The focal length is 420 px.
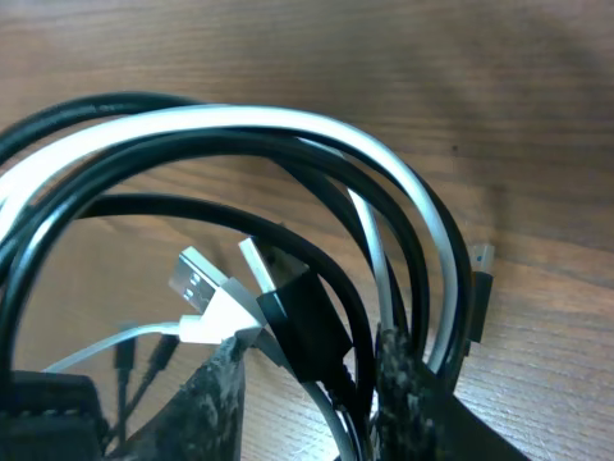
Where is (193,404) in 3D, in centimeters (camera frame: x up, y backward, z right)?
(-2.7, -6.5, -1.8)

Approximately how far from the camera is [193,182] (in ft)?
0.983

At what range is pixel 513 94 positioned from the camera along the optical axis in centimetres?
20.8

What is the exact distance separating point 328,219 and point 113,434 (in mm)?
229

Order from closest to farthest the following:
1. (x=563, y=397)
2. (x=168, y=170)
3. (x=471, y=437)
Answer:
1. (x=471, y=437)
2. (x=563, y=397)
3. (x=168, y=170)

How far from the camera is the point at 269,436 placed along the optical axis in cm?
24.4

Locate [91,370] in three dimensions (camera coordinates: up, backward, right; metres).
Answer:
(-0.111, -0.323, -0.171)

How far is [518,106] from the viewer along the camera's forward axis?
8.11 inches

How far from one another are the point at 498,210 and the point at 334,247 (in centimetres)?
8.8

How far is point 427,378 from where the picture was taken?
0.071m

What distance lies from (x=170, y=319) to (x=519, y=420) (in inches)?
8.65

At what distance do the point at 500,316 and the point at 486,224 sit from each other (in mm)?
44

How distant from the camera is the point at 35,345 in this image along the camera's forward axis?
36.2 cm

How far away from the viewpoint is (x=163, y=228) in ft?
1.007

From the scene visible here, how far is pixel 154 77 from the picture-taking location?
33.6cm

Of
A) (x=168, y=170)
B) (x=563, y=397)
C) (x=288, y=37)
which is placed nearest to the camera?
(x=563, y=397)

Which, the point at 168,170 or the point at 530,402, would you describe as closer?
the point at 530,402

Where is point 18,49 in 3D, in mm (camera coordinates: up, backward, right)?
(202, -451, -322)

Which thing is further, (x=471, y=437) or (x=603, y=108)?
(x=603, y=108)

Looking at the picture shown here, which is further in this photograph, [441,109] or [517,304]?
[441,109]

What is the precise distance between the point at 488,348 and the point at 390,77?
15.5 cm

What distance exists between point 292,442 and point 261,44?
0.844ft

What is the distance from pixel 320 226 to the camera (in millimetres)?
247
